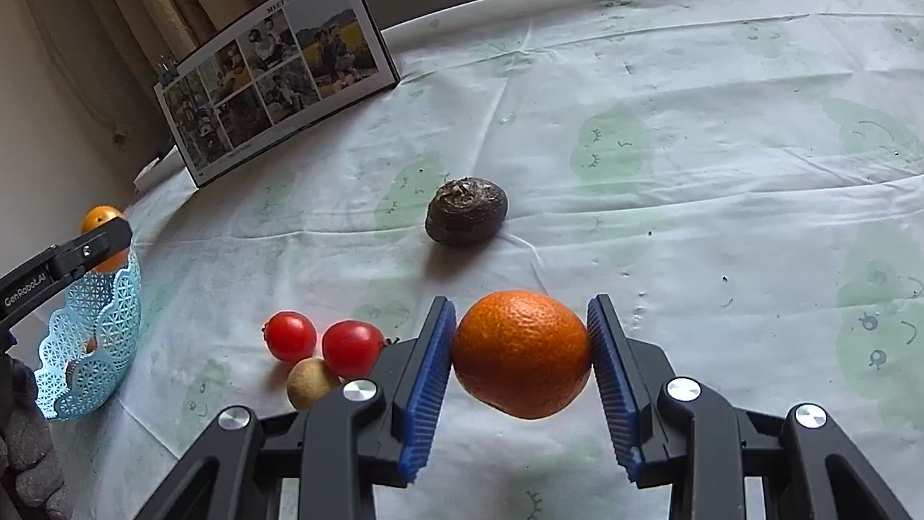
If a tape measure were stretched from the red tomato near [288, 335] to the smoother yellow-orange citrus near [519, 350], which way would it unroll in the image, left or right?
right
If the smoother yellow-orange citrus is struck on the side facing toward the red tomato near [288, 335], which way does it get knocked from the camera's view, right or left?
right
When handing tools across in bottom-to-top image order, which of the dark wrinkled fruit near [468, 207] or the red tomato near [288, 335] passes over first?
the red tomato
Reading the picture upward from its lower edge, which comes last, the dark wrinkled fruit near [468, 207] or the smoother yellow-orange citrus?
the dark wrinkled fruit
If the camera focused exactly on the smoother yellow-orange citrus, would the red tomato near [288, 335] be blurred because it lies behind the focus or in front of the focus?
behind the focus
